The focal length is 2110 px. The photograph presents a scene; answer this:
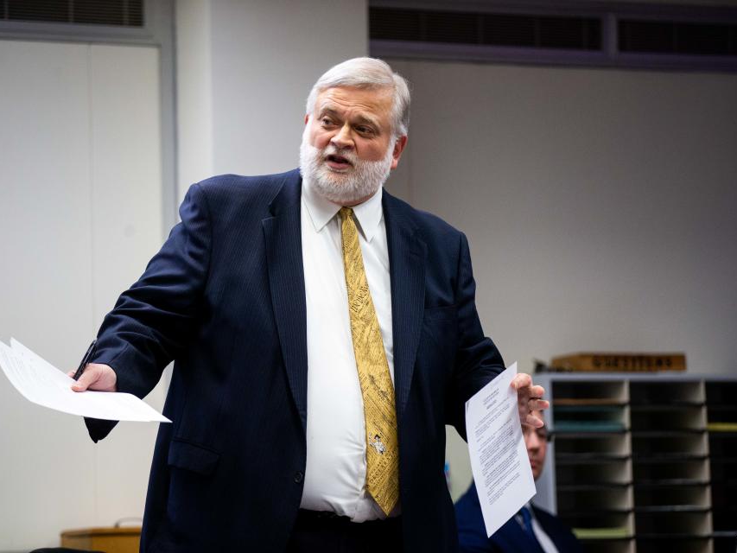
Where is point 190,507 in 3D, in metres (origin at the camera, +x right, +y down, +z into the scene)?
(-0.29, 0.38, 3.45)

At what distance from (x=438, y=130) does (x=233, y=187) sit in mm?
6370

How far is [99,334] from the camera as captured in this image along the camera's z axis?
339 cm

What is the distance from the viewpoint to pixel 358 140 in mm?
4043

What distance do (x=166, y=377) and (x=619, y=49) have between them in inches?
131

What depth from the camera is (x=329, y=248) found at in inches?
154

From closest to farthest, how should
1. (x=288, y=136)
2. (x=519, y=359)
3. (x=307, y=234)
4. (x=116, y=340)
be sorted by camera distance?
(x=116, y=340)
(x=307, y=234)
(x=288, y=136)
(x=519, y=359)

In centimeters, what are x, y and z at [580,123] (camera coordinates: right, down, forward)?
(106, -77, 1054)

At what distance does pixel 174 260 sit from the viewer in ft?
11.9

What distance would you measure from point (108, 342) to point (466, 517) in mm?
3815

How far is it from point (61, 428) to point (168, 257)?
4.99m

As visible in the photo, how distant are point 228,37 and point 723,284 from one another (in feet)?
12.2

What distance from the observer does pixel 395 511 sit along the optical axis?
3.66 metres

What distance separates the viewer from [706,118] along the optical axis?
35.6 ft

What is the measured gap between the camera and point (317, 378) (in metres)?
3.62

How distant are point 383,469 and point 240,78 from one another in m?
4.57

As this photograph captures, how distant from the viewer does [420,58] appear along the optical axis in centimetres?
1014

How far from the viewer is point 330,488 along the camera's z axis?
352cm

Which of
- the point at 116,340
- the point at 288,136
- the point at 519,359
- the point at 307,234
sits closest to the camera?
the point at 116,340

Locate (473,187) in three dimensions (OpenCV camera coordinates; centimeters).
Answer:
(51, -43, 1026)

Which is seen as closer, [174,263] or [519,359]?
[174,263]

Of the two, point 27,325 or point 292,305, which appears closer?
point 292,305

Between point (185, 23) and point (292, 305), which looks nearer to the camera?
point (292, 305)
